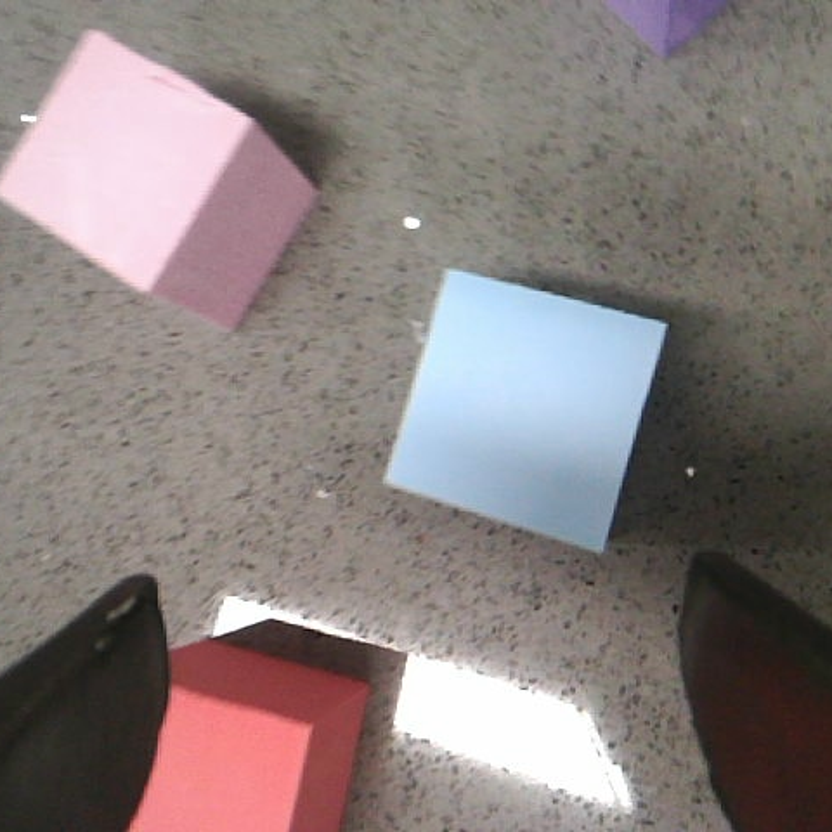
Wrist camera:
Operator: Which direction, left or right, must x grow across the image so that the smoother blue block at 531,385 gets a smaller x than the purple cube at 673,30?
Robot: Right
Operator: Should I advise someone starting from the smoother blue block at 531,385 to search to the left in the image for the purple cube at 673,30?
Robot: No
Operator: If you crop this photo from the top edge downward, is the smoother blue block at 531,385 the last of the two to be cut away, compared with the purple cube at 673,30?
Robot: Yes
